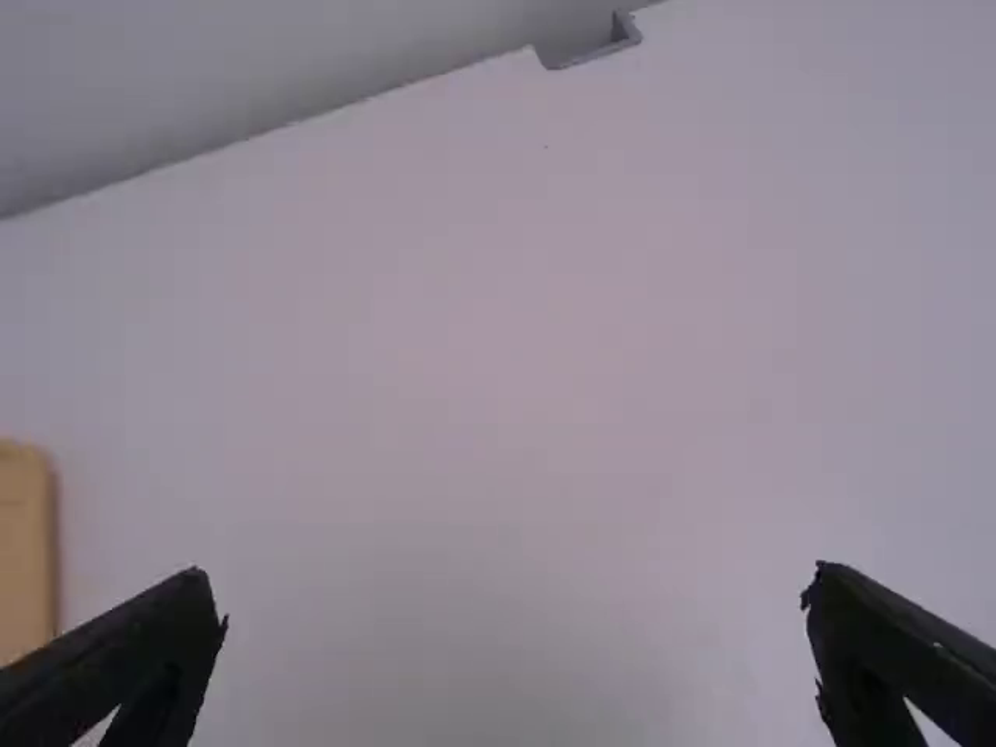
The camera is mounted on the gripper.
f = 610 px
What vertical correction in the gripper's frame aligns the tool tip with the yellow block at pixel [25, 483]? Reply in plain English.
In the gripper's own frame, the vertical correction needed to align with the yellow block at pixel [25, 483] is 11.2 cm down.
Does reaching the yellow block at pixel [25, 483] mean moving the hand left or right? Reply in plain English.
To grasp the yellow block at pixel [25, 483], the jaws have to slide left.
